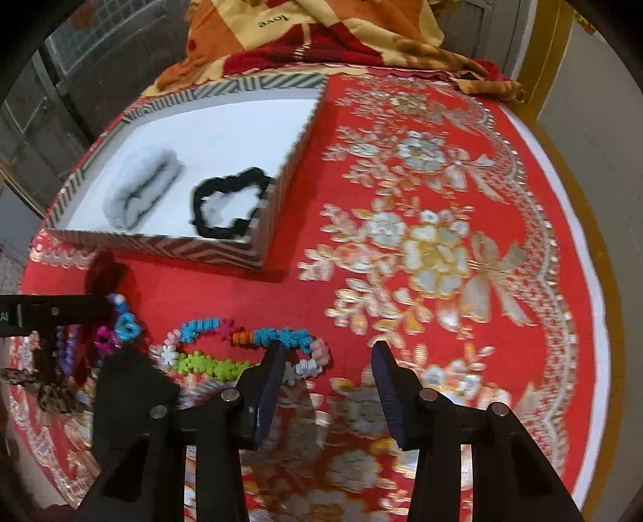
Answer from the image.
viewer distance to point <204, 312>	14.2 cm
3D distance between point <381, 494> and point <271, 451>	6.7 cm
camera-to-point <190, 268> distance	15.4 cm
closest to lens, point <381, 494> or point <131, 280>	point <381, 494>
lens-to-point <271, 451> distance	11.1 cm
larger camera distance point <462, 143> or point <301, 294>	point <462, 143>
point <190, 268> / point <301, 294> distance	8.2 cm
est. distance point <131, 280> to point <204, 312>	8.2 cm
